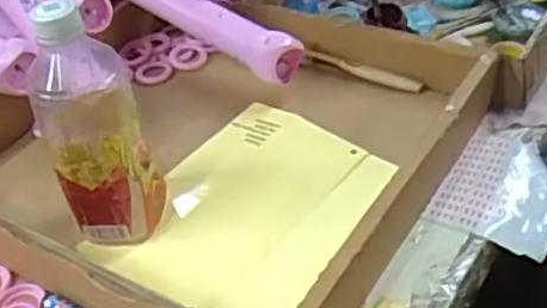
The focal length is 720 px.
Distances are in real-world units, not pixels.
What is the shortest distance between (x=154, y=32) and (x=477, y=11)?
0.336 metres

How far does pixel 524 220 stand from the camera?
0.539 m

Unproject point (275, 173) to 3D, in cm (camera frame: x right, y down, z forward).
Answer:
(0.1, 1.6, 58.5)

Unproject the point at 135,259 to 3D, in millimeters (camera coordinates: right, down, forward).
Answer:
(-100, 76, 524)

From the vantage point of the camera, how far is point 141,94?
27.08 inches

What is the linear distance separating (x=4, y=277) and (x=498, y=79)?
42.5cm

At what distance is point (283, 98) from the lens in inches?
25.70

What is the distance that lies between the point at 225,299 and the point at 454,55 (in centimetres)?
30.1

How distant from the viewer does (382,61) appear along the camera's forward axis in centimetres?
66.7

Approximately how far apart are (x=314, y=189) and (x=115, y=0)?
312 millimetres

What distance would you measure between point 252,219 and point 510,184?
0.654 feet

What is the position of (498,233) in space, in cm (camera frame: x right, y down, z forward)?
(16.3, 5.7, 53.0)

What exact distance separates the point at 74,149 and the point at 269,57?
0.693 ft

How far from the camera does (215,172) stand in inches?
22.89

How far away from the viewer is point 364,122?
24.53 inches

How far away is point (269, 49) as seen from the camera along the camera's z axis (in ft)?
2.045

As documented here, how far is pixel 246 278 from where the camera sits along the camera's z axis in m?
0.510

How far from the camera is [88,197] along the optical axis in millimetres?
513
